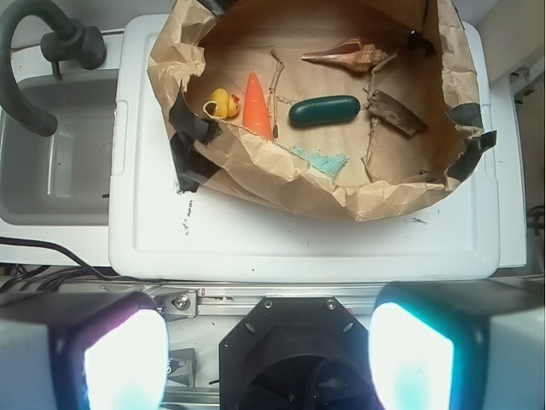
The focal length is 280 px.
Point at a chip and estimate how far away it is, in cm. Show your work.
Position in the image: (397, 113)
Endpoints: (368, 97), (422, 130)
Size in pixels = √((422 - 368)² + (130 - 97)²) = 63 px
True size ≈ 6.7 cm
Depth = focal length · true size / size in pixels = 280 · 6.7 / 63 = 29.8 cm
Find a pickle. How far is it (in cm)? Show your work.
Position in the image: (324, 111)
Endpoints: (289, 115), (360, 106)
Size in pixels = √((360 - 289)² + (115 - 106)²) = 72 px
True size ≈ 7.3 cm
Depth = focal length · true size / size in pixels = 280 · 7.3 / 72 = 28.4 cm
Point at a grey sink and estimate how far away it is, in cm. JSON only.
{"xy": [52, 162], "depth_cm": 31.1}
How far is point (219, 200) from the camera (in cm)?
29.6
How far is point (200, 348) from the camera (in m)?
0.285
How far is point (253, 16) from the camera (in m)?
0.289
